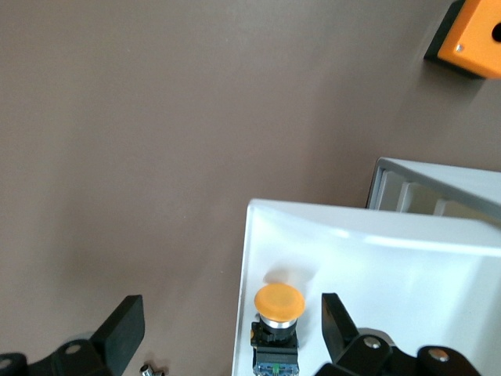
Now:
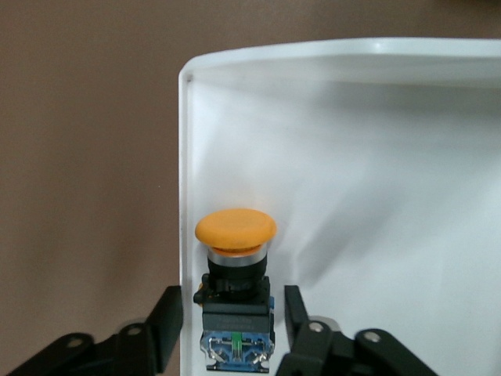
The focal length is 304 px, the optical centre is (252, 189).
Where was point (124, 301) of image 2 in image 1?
[150, 306]
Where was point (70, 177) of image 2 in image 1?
[108, 206]
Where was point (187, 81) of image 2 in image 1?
[254, 209]
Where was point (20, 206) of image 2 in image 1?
[62, 228]
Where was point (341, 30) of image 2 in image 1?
[342, 102]
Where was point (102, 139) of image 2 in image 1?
[137, 177]
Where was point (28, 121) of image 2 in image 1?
[73, 159]
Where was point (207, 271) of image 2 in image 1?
[255, 320]
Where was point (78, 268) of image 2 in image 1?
[111, 280]
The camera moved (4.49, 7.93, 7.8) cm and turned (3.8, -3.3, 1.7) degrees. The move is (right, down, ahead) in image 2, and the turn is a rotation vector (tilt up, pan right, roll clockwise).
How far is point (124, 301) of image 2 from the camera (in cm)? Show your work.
Match in image 1: (150, 306)
Lens distortion: small
Corrected for the turn = (150, 306) rotated by (-3.8, 3.3, -1.7) degrees = (170, 330)
Disparity in x = 170 - 124 = 46 px
Pixels from centre = 170 - 252 = -82 px
Depth = (focal length × move right - pixels from centre × move ahead) / disparity = (304 × 4.49 - (-82) × 7.8) / 46 = (1364.96 - (-639.6)) / 46 = 2004.56 / 46 = 43.6 cm
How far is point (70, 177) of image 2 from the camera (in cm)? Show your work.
Match in image 1: (108, 206)
Lens distortion: small
Corrected for the turn = (108, 206) rotated by (-3.8, 3.3, -1.7) degrees = (129, 230)
Disparity in x = 129 - 70 = 59 px
Pixels from centre = 129 - 252 = -123 px
Depth = (focal length × move right - pixels from centre × move ahead) / disparity = (304 × 4.49 - (-123) × 7.8) / 59 = (1364.96 - (-959.4)) / 59 = 2324.36 / 59 = 39.4 cm
